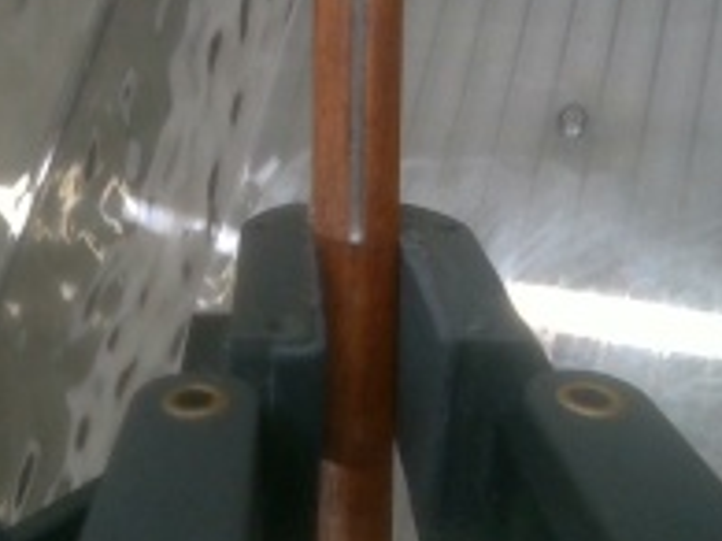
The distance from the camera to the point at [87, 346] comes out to 14.4 cm.
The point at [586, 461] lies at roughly 6.6 cm from the camera.
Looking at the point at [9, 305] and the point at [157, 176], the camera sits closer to the point at [9, 305].
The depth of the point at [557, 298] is 18.2 cm.
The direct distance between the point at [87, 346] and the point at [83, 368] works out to 0.4 cm.
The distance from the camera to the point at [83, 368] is 14.4 cm.
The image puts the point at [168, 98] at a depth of 15.5 cm.
